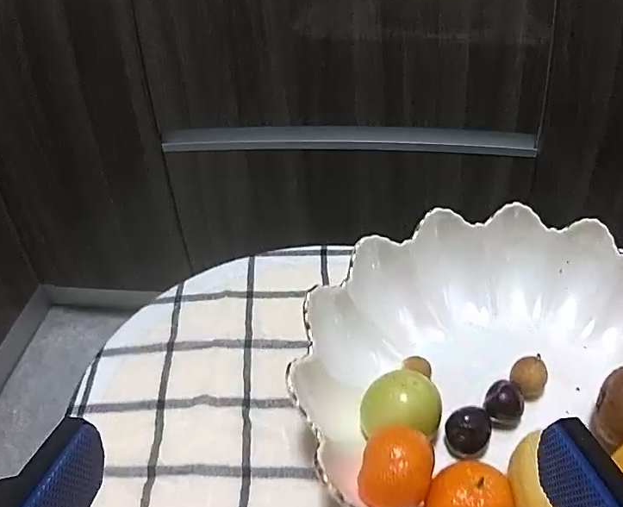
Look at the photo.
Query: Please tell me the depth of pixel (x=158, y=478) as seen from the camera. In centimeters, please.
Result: 30.2 centimeters
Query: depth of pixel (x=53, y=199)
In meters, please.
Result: 0.918 meters
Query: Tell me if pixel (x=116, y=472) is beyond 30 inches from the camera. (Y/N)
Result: N
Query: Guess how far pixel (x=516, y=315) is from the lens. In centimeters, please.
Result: 37.8 centimeters
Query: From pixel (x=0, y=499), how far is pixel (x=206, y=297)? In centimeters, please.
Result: 36.4 centimeters
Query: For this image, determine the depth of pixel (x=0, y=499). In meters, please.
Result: 0.073 meters
